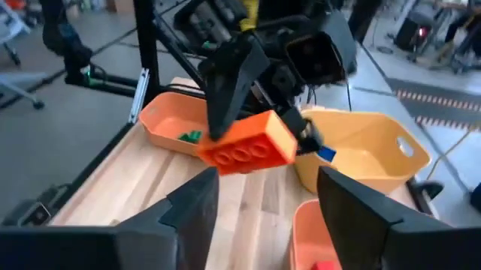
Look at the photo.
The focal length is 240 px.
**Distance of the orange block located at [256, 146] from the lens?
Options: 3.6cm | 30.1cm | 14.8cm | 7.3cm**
14.8cm

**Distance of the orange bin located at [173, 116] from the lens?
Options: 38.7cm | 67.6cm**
67.6cm

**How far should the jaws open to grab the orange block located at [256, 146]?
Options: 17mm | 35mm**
35mm

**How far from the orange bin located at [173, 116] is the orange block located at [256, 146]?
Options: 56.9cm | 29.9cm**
56.9cm

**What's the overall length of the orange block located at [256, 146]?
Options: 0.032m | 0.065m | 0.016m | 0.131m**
0.065m

